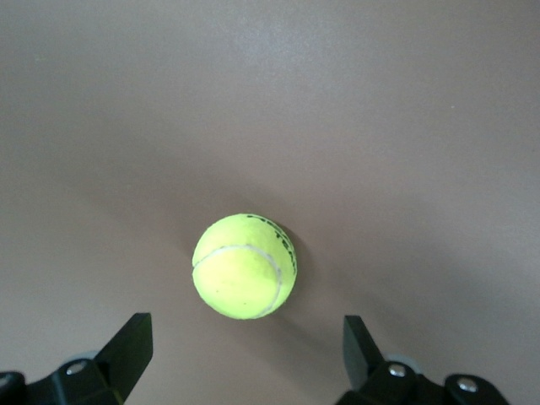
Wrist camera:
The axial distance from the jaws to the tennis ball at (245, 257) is 1.6 centimeters.
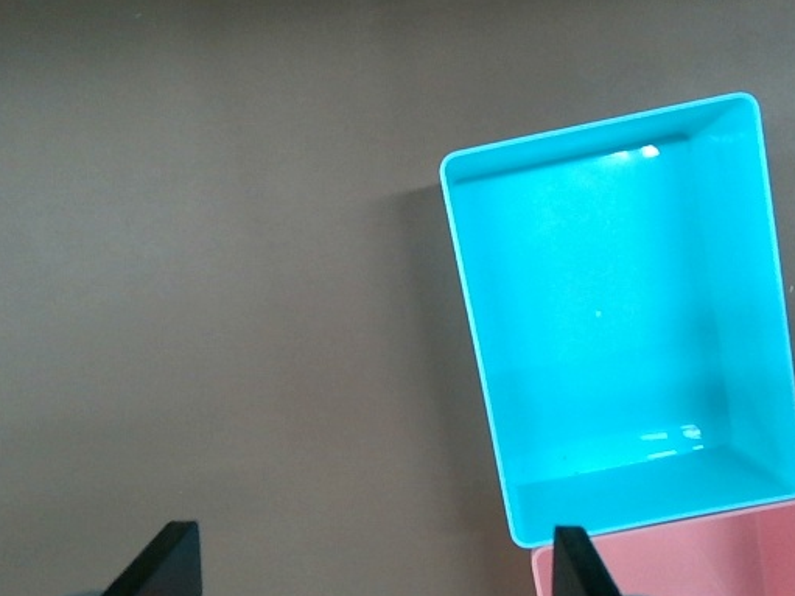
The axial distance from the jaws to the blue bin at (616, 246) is 39.5 centimeters.
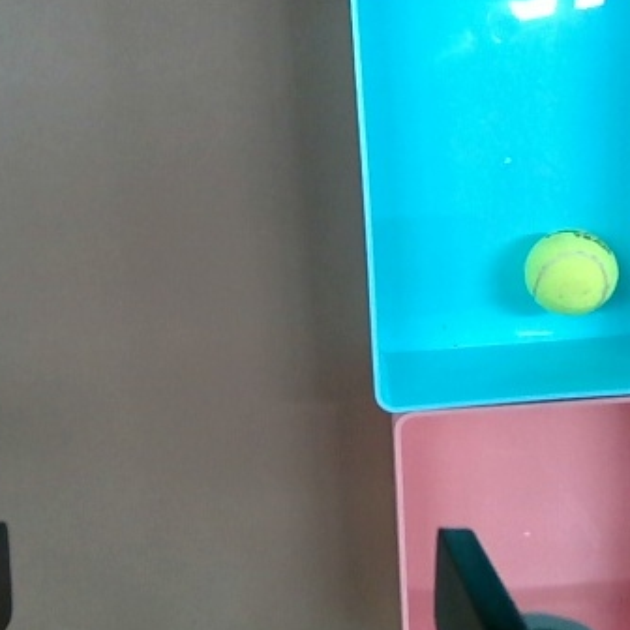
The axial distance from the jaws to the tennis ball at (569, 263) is 36.9 centimeters.
